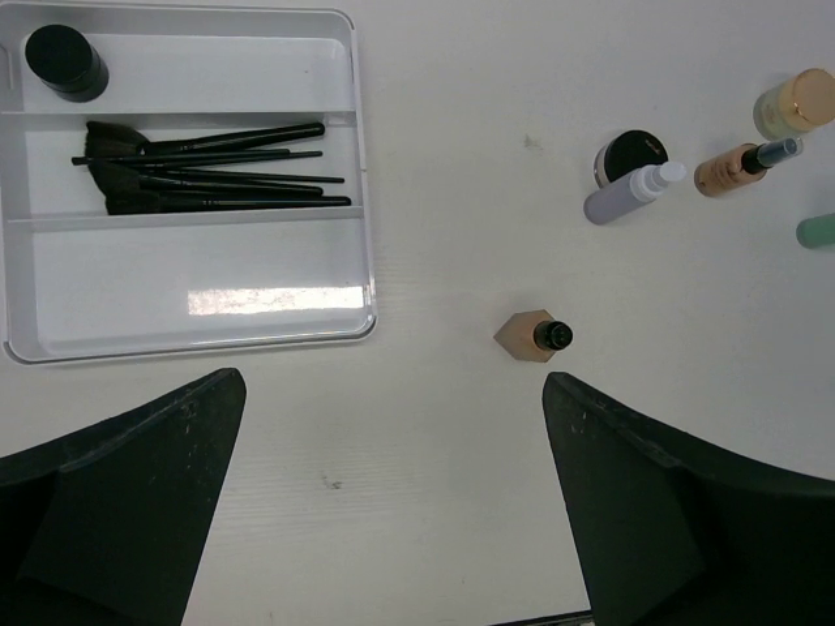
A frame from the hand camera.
Input: Could a small leftward step, from the camera's view, help line the gripper up with the grey bottle near x=633, y=192?
Output: No.
Input: To get closer to the beige bottle near x=534, y=334, which way should the gripper slide sideways in the camera's view, left or right?
Output: Right.
Input: Relative to the gripper, which way, right or left in the camera view, is the beige bottle near x=534, y=334's sideways misalignment?
Output: Right.
